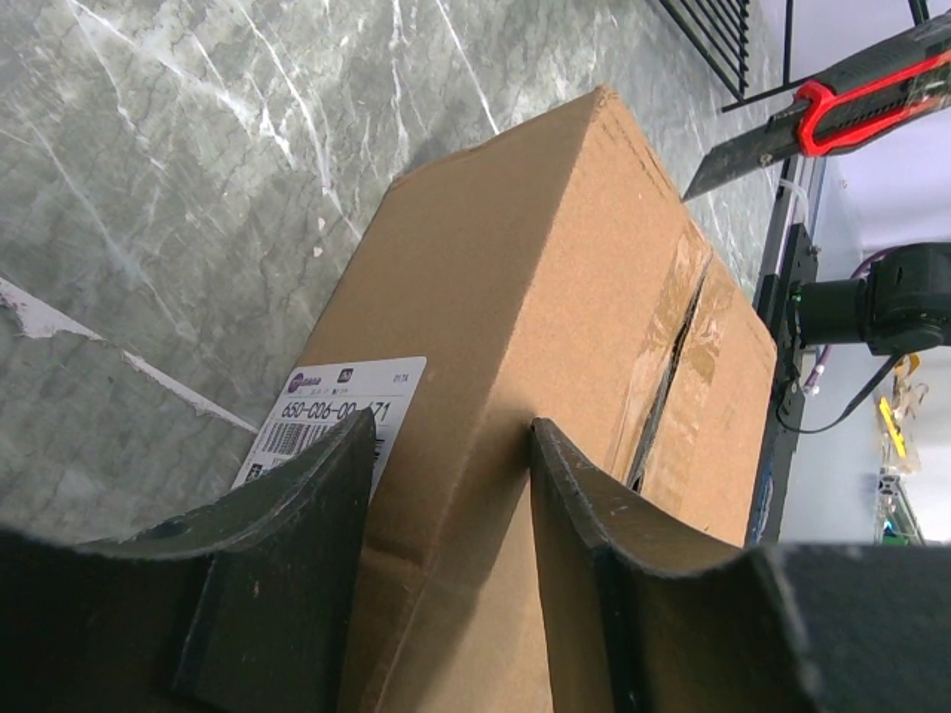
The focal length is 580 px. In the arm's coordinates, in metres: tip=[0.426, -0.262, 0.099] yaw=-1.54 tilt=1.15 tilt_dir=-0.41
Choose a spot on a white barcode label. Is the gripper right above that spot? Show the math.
White barcode label: at (318, 397)
Where the gripper would land: (450, 429)
Offset right in the picture: about -0.007 m
Offset up in the picture: about 0.009 m
Picture right, in the arm's axes = (cos(yaw), sin(yaw)) = (cos(-1.54), sin(-1.54)) = (0.031, -1.000)
Picture up, in the arm's axes = (-sin(yaw), cos(yaw)) = (1.000, 0.031)
Move = offset right * picture right + offset up * picture up = -0.007 * (0.031, -1.000) + 0.009 * (1.000, 0.031) = (0.009, 0.007) m
New position = tip + move = (0.426, -0.262) + (0.009, 0.007) = (0.435, -0.255) m
Distance to move = sqrt(0.009^2 + 0.007^2) = 0.011 m
Lined up (within 0.02 m)? 0.011 < 0.02, so yes
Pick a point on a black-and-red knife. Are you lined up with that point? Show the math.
Black-and-red knife: at (896, 80)
Where the gripper would land: (450, 429)
Offset right in the picture: about 0.134 m
Offset up in the picture: about 0.118 m
Picture right, in the arm's axes = (cos(yaw), sin(yaw)) = (cos(-1.54), sin(-1.54)) = (0.031, -1.000)
Picture up, in the arm's axes = (-sin(yaw), cos(yaw)) = (1.000, 0.031)
Move = offset right * picture right + offset up * picture up = 0.134 * (0.031, -1.000) + 0.118 * (1.000, 0.031) = (0.122, -0.130) m
New position = tip + move = (0.426, -0.262) + (0.122, -0.130) = (0.548, -0.392) m
Distance to move = sqrt(0.122^2 + (-0.130)^2) = 0.178 m
Lined up (within 0.02 m)? 0.178 >= 0.02, so no
